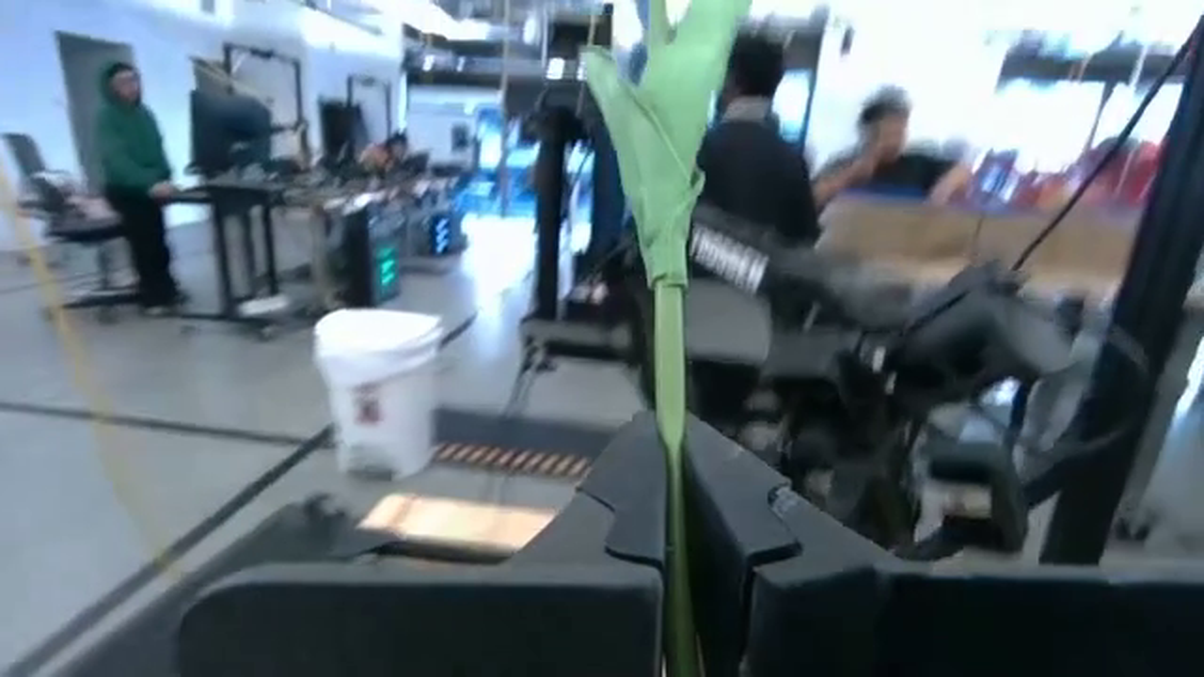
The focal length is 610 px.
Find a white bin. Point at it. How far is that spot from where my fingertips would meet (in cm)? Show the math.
Where the fingertips would meet: at (663, 451), depth ≈ 11.0 cm
White bin: at (373, 345), depth ≈ 237.8 cm
Ahead = object depth - fingertip depth = 237.8 - 11.0 = 226.8 cm
Right of the fingertips ≈ -92.3 cm
Down from the fingertips ≈ -1.9 cm
Straight-line distance = √(ahead² + right² + down²) = √(226.8² + (-92.3)² + (-1.9)²) = 244.9 cm
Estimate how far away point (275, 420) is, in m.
3.121
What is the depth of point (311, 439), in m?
2.953
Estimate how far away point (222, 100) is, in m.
4.046
